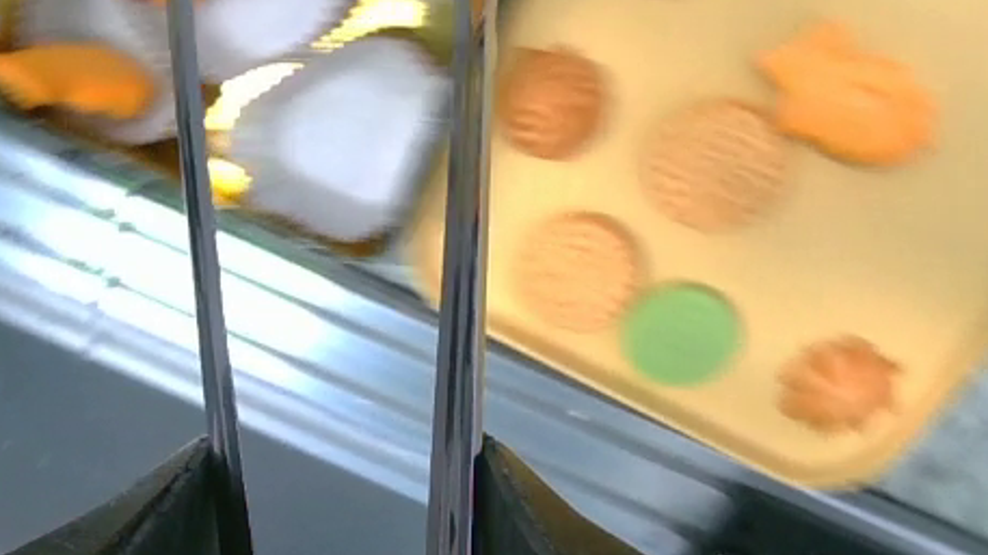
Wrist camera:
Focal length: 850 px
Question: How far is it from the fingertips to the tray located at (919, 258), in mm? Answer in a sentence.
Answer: The separation between the fingertips and the tray located at (919, 258) measures 278 millimeters.

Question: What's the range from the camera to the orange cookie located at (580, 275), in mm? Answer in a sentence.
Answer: In this image, the depth of the orange cookie located at (580, 275) is roughly 342 millimeters.

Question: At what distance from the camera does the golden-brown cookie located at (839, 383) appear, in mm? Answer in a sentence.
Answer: The depth at the golden-brown cookie located at (839, 383) is 339 millimeters.

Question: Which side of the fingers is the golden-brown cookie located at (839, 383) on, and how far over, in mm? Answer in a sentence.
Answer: The left/right displacement of the golden-brown cookie located at (839, 383) relative to the tool tip is 190 millimeters right.

